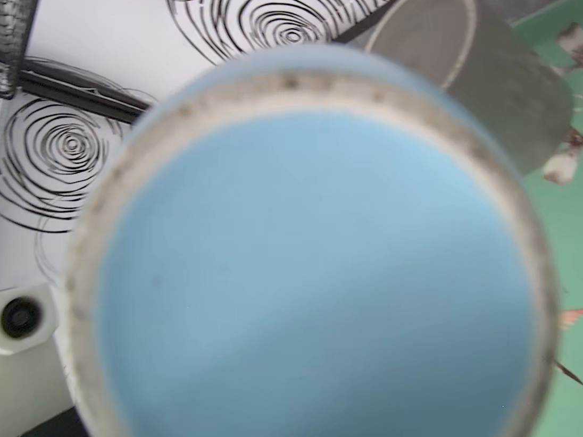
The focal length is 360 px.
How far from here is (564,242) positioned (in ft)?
0.714

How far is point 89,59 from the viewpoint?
668mm

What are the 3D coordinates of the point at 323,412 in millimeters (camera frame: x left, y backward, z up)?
(-7, -77, -39)

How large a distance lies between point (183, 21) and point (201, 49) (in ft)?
0.197

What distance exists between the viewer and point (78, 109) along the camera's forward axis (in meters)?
0.748

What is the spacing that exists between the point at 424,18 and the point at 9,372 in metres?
0.286

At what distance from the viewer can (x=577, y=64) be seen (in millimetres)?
227

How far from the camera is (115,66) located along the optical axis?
2.219 ft

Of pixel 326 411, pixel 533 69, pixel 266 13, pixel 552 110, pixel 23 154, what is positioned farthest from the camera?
pixel 23 154

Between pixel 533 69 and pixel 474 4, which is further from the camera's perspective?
pixel 533 69

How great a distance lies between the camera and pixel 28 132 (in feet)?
2.295

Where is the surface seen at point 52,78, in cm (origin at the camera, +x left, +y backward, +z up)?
(47.5, -70.6, 26.1)

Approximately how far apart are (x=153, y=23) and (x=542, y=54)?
51.2cm

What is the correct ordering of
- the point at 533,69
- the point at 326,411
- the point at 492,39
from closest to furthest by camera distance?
the point at 326,411 → the point at 492,39 → the point at 533,69

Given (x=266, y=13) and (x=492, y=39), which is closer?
(x=492, y=39)

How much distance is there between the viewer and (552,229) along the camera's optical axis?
0.224 m

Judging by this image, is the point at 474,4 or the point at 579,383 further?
the point at 579,383

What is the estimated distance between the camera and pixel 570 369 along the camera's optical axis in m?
0.206

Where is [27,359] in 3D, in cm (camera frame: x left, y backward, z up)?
(14.7, -20.0, -7.3)

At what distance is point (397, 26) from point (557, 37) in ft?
0.407

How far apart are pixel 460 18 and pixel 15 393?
0.290 metres

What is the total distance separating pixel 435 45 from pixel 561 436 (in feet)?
0.712

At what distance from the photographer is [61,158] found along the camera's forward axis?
72.8 cm
